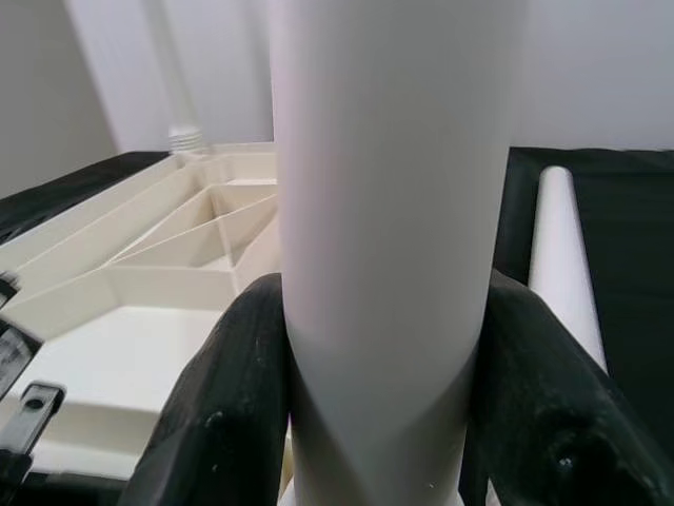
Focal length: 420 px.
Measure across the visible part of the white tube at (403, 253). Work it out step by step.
True size: about 3.1 cm
Endpoints: (283, 253), (492, 253)
Size in the image = 492 - 283 = 209 px
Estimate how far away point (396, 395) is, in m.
0.064
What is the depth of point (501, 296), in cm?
6.9
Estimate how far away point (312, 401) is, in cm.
6.9
